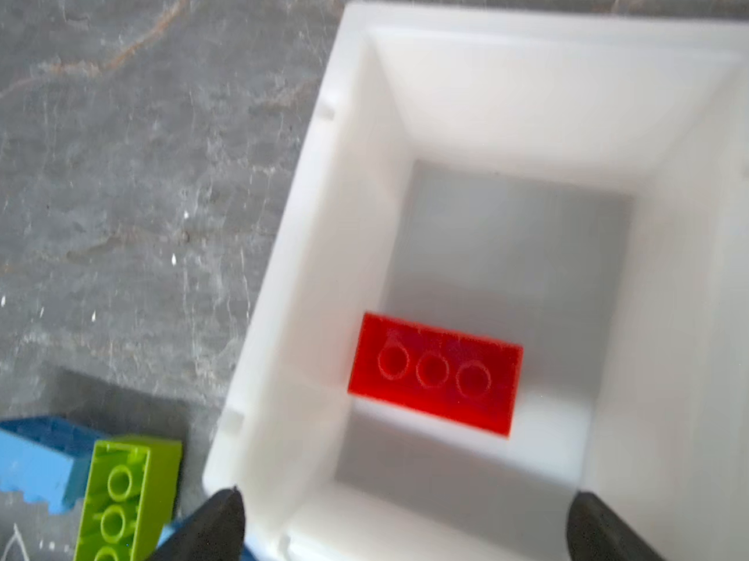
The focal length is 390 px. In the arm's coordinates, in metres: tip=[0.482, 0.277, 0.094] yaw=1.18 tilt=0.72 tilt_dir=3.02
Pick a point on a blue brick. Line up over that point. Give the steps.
Blue brick: at (34, 452)
Spot straight below the gripper: (443, 455)
Error right in the picture: about -0.184 m
Error up in the picture: about -0.001 m
Picture right, in the arm's axes = (cos(yaw), sin(yaw)) = (cos(1.18), sin(1.18)) = (0.381, 0.925)
Picture up, in the arm's axes = (-sin(yaw), cos(yaw)) = (-0.925, 0.381)
Move = error right * picture right + error up * picture up = -0.184 * (0.381, 0.925) + (-0.001) * (-0.925, 0.381) = (-0.069, -0.171) m
New position = tip + move = (0.482, 0.277) + (-0.069, -0.171) = (0.413, 0.106) m
Length of the move = sqrt((-0.069)^2 + (-0.171)^2) = 0.184 m
Lined up already (within 0.02 m)? 0.184 >= 0.02, so no
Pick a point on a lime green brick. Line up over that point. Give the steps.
Lime green brick: at (135, 464)
Spot straight below the gripper: (443, 455)
Error right in the picture: about -0.143 m
Error up in the picture: about -0.007 m
Picture right, in the arm's axes = (cos(yaw), sin(yaw)) = (cos(1.18), sin(1.18)) = (0.381, 0.925)
Picture up, in the arm's axes = (-sin(yaw), cos(yaw)) = (-0.925, 0.381)
Move = error right * picture right + error up * picture up = -0.143 * (0.381, 0.925) + (-0.007) * (-0.925, 0.381) = (-0.048, -0.135) m
New position = tip + move = (0.482, 0.277) + (-0.048, -0.135) = (0.434, 0.142) m
Length of the move = sqrt((-0.048)^2 + (-0.135)^2) = 0.143 m
Lined up already (within 0.02 m)? 0.143 >= 0.02, so no
